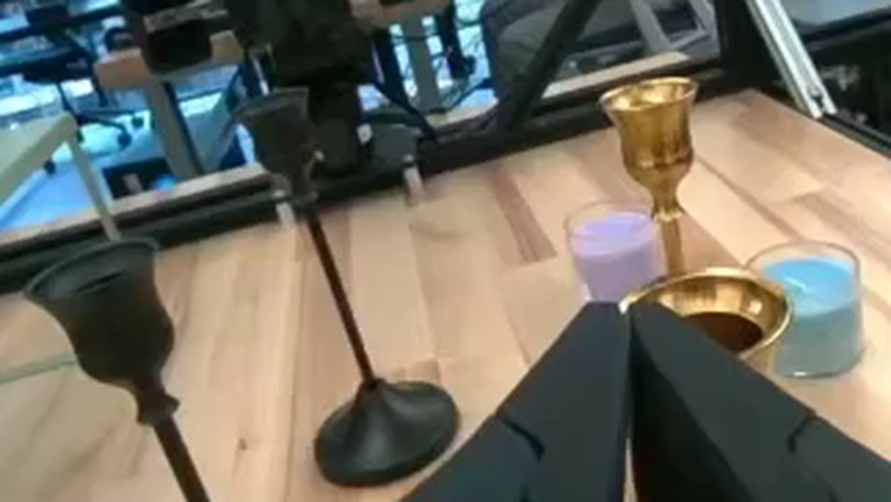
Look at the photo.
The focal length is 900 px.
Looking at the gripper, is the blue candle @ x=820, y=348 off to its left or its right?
Right.
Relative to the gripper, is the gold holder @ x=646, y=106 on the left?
No.
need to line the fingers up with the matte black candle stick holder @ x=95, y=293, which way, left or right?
Left.
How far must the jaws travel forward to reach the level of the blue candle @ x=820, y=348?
24.9 cm.
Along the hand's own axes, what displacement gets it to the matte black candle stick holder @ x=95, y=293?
11.8 cm left / 3.9 cm down / 9.4 cm forward.
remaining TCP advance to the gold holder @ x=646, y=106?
19.7 cm.
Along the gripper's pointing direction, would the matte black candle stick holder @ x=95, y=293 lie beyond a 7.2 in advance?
No.
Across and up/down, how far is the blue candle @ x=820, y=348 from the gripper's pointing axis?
10.9 cm right / 14.2 cm down.
